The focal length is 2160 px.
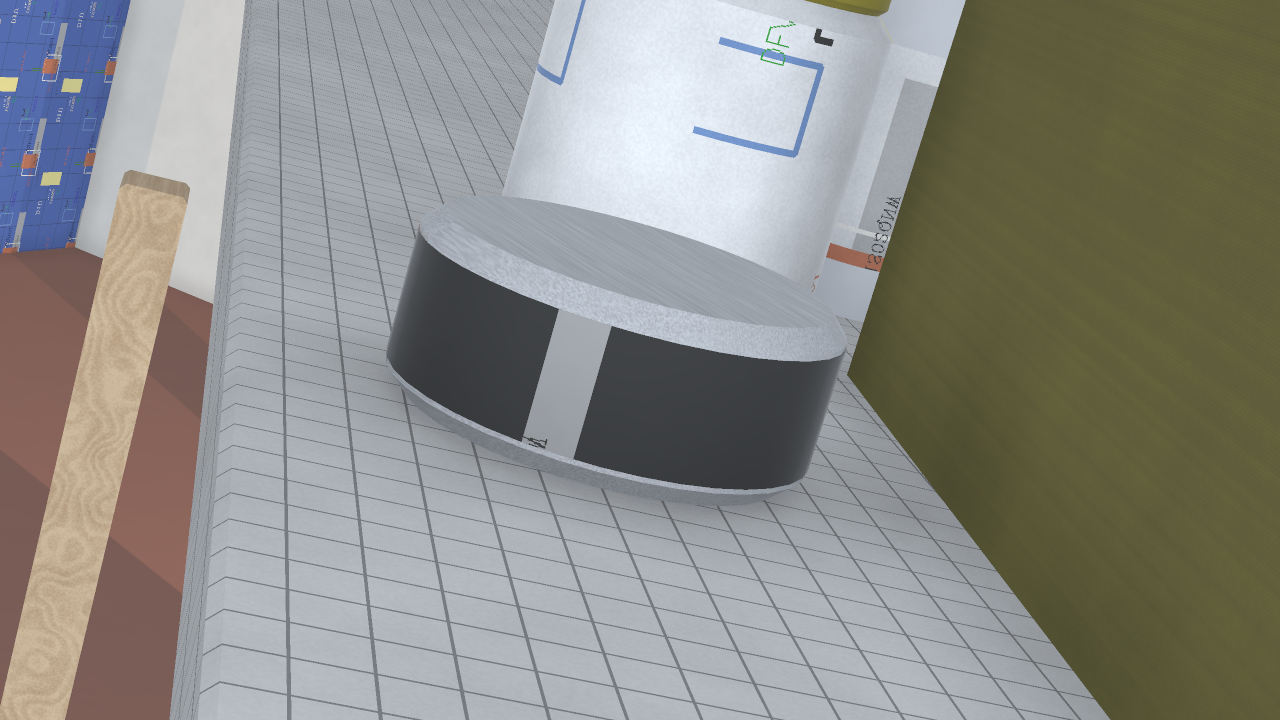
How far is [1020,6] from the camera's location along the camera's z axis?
0.472 m

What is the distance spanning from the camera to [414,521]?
34.0 cm

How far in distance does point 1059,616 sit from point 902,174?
24.4 cm

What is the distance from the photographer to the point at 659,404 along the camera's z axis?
37.7 centimetres

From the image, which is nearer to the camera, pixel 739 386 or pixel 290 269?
pixel 739 386

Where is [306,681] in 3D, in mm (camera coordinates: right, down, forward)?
(-42, 40, 271)

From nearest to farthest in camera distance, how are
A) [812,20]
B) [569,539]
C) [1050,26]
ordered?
[569,539], [1050,26], [812,20]

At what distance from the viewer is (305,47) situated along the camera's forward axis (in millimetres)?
826

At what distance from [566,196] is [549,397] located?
0.149m

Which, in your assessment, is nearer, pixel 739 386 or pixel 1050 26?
pixel 739 386

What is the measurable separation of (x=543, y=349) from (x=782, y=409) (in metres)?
0.046

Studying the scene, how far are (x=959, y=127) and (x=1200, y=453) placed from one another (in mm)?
174

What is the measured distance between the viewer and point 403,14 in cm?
103.2

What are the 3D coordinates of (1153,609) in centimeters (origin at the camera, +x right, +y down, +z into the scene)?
(8.0, 3.9, 33.7)

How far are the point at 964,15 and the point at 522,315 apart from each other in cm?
18.1

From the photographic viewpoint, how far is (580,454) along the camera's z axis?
379 mm

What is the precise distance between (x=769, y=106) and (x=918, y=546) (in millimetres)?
140

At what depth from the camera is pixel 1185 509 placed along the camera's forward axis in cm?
33.4

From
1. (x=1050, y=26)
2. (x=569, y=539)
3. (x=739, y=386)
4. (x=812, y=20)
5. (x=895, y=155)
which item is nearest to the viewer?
(x=569, y=539)

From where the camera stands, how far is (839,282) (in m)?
0.603

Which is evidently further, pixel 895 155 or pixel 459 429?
pixel 895 155

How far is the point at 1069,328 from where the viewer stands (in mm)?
399

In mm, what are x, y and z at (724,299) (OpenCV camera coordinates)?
(16, -11, 398)
